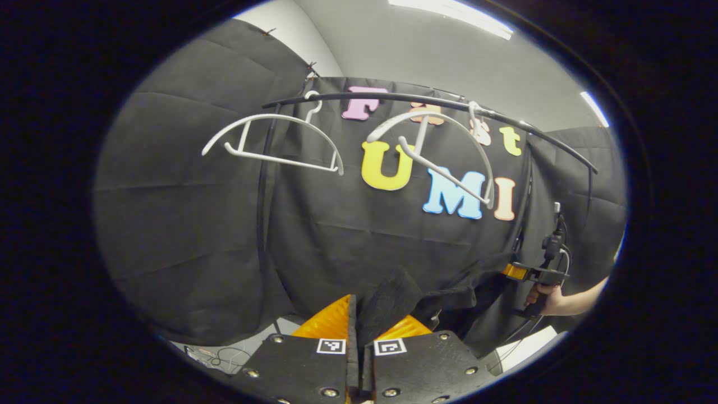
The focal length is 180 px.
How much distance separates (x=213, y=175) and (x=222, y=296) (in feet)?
2.258

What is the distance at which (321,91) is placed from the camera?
1.072 meters

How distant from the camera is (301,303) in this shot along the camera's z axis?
1.085m

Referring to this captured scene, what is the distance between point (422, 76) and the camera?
75.45 inches

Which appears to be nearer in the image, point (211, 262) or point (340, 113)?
point (211, 262)

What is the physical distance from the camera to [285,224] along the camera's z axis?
1.043 meters

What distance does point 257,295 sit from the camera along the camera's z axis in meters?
0.894

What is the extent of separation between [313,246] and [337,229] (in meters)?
0.195

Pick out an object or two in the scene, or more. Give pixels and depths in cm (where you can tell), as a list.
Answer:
- black knit garment (392,295)
- white hanger (435,146)
- black rail (428,99): 26.0 cm

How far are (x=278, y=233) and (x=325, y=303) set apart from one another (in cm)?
64.0

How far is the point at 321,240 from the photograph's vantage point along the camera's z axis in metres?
1.016

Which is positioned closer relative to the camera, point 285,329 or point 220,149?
point 220,149

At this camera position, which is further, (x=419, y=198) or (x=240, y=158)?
(x=419, y=198)

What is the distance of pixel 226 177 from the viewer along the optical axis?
657 millimetres

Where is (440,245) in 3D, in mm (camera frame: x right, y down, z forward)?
(468, 280, 924)

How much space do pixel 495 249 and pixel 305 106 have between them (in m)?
1.729

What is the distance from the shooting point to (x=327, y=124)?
41.02 inches

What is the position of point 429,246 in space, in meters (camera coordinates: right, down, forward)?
(0.406, 0.281, 0.932)
